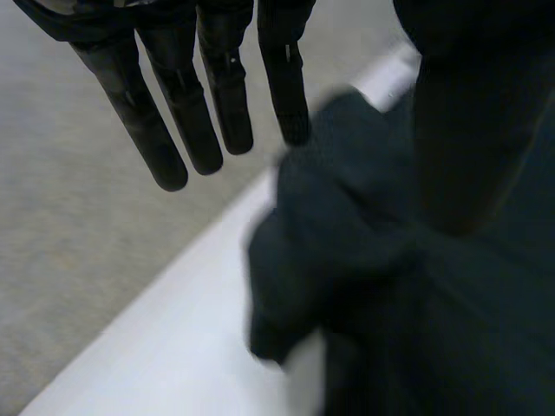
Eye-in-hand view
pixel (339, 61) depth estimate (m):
0.892
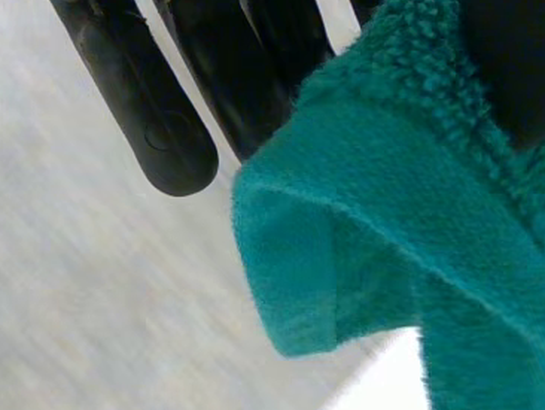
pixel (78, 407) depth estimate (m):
0.561
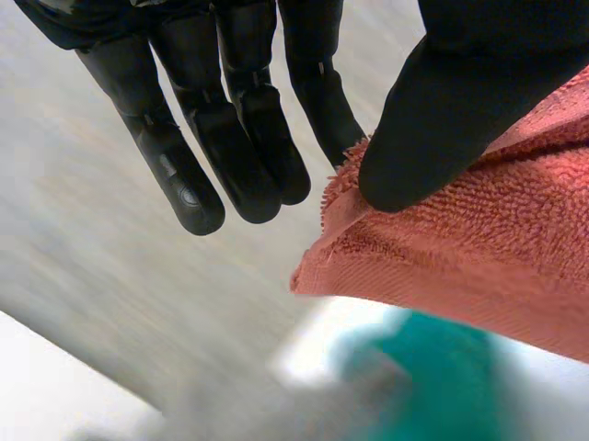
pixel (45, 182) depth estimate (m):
0.500
